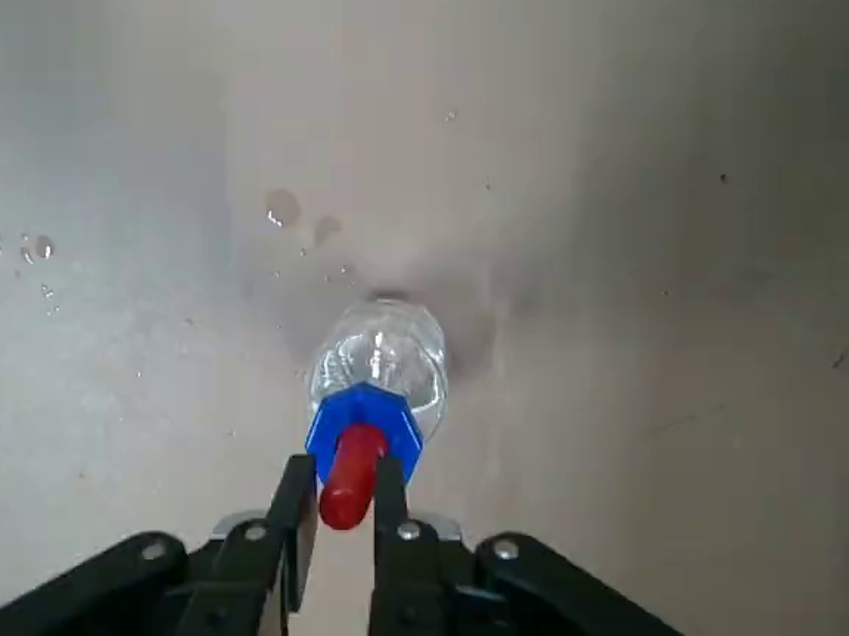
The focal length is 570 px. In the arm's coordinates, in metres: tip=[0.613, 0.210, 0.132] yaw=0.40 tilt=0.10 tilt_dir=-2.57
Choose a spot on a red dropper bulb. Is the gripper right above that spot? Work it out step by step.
Red dropper bulb: pixel (342, 504)
Spot straight below the gripper: (347, 484)
Error right in the image ≈ 0.000 m
Error up in the image ≈ 0.001 m
Image right, in the arm's axes = (cos(yaw), sin(yaw)) = (cos(0.40), sin(0.40)) = (0.921, 0.389)
Image up, in the arm's axes = (-sin(yaw), cos(yaw)) = (-0.389, 0.921)
Move = error right * image right + error up * image up = 0.000 * (0.921, 0.389) + 0.001 * (-0.389, 0.921) = (0.000, 0.001) m
Goal = tip + move = (0.613, 0.210) + (0.000, 0.001) = (0.613, 0.211) m
Length of the move = sqrt(0.000^2 + 0.001^2) = 0.001 m
Lined up (within 0.02 m)? 0.001 < 0.02, so yes
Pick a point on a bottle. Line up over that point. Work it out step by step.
Bottle: pixel (385, 345)
Spot straight below the gripper: (347, 484)
Error right in the image ≈ 0.004 m
Error up in the image ≈ 0.022 m
Image right, in the arm's axes = (cos(yaw), sin(yaw)) = (cos(0.40), sin(0.40)) = (0.921, 0.389)
Image up, in the arm's axes = (-sin(yaw), cos(yaw)) = (-0.389, 0.921)
Move = error right * image right + error up * image up = 0.004 * (0.921, 0.389) + 0.022 * (-0.389, 0.921) = (-0.005, 0.022) m
Goal = tip + move = (0.613, 0.210) + (-0.005, 0.022) = (0.608, 0.232) m
Length of the move = sqrt((-0.005)^2 + 0.022^2) = 0.023 m
Already lined up (within 0.02 m)? 0.023 >= 0.02, so no
